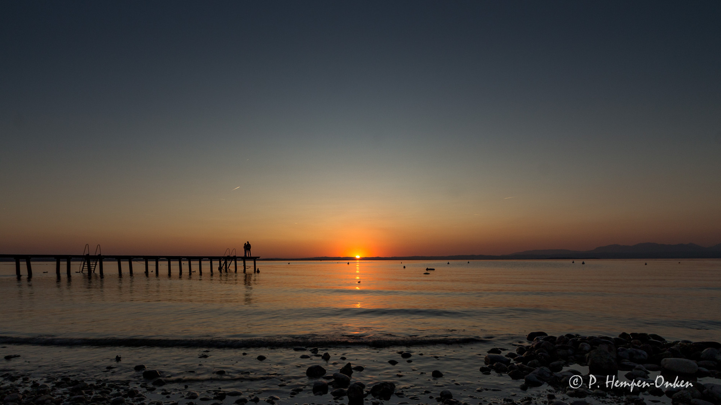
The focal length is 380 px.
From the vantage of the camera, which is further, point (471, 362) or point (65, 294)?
point (65, 294)

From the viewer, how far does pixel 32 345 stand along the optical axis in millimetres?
15094

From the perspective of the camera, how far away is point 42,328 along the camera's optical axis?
1864cm

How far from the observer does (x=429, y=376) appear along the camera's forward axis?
11039 mm

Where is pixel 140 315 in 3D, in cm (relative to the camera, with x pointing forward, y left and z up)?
(2295, 1314, -678)

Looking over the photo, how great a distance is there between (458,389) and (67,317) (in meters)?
23.1

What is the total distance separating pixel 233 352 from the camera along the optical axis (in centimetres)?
1416

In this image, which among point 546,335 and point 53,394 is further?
point 546,335

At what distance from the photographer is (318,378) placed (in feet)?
35.4

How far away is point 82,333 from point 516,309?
25.3 m

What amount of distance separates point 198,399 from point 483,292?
35.7 m

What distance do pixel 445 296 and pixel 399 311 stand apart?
11885 millimetres

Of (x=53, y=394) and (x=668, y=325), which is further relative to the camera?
(x=668, y=325)

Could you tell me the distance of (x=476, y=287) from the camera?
48000 mm

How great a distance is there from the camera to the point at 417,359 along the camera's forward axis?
13016 millimetres

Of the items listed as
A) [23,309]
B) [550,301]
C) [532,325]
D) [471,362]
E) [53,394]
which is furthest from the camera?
[550,301]

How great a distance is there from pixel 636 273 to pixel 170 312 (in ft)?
284

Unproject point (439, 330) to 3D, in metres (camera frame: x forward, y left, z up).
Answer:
(18.67, -3.82, -6.24)

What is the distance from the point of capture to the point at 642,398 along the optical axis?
9414mm

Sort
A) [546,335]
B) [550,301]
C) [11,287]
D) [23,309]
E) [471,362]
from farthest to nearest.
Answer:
[11,287] > [550,301] > [23,309] > [546,335] > [471,362]

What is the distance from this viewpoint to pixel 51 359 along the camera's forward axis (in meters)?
12.8

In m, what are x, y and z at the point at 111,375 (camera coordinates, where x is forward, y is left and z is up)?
(10.97, 7.09, -4.95)

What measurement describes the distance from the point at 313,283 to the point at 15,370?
1843 inches
